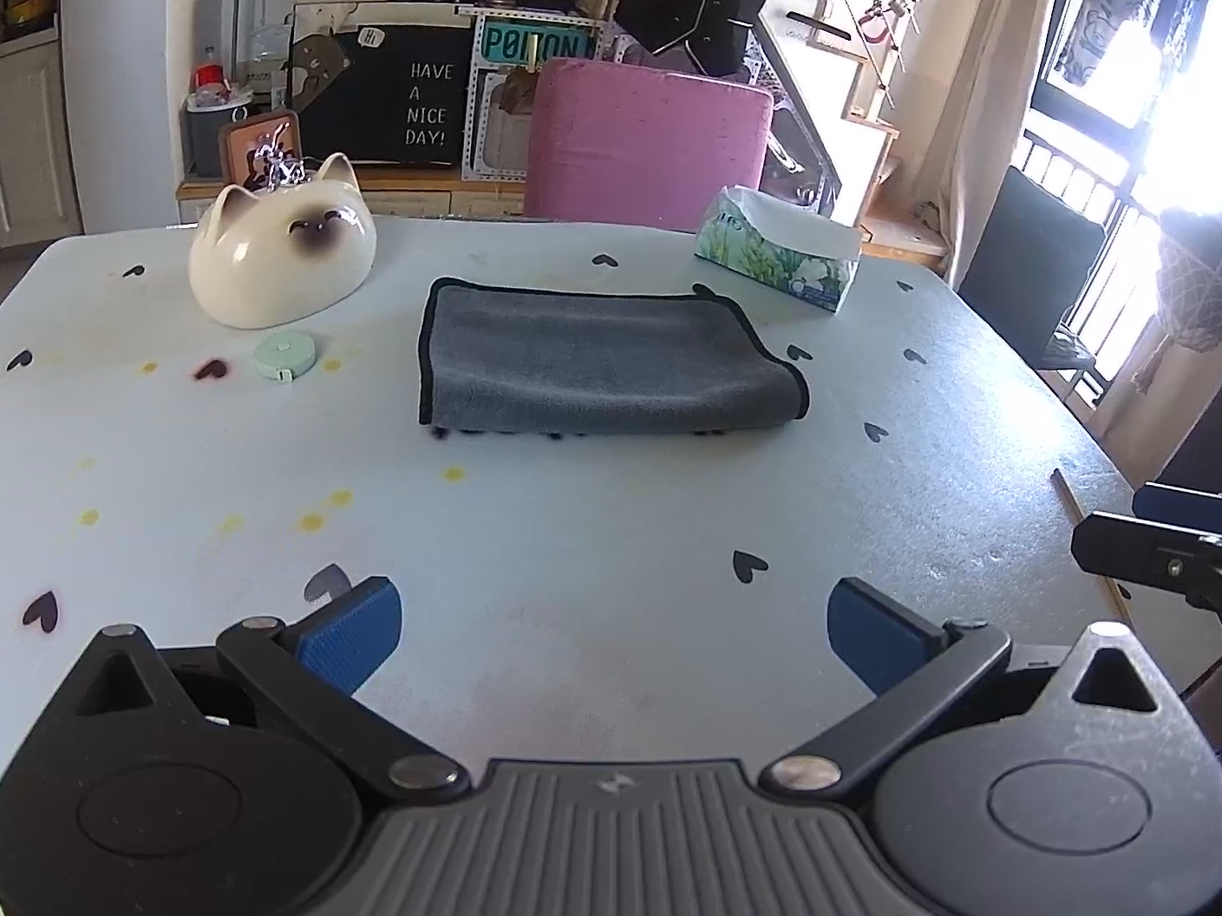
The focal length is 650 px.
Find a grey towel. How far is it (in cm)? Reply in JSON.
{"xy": [599, 364], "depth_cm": 50.1}
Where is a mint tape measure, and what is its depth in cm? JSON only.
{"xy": [284, 355], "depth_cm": 44.0}
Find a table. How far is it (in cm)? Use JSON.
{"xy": [616, 510], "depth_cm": 40.6}
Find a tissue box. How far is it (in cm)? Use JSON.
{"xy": [777, 258], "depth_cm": 65.2}
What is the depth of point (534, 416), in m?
0.435
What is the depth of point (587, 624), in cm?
34.0
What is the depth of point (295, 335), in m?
0.460
